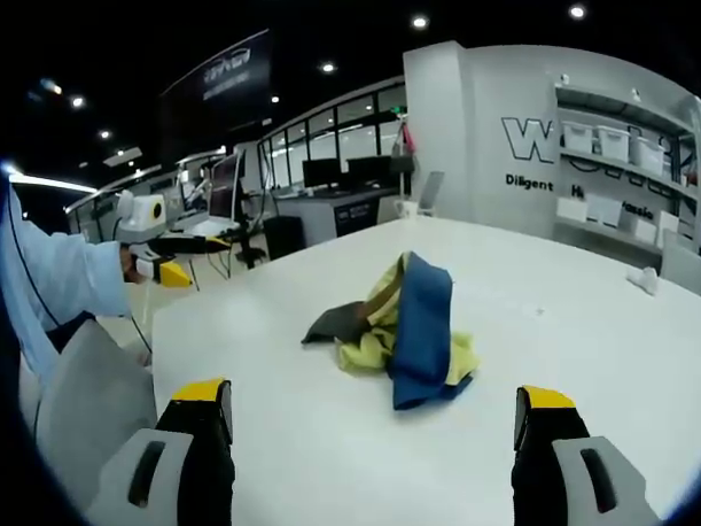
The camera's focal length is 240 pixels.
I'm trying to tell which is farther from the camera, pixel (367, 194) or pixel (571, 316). pixel (367, 194)
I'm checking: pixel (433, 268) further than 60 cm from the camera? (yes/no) no
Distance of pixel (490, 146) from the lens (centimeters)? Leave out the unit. 207
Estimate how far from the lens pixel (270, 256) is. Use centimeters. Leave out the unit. 295
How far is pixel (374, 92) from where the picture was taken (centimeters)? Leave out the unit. 338
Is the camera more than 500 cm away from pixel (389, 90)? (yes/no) no
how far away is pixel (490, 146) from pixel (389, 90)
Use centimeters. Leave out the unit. 208
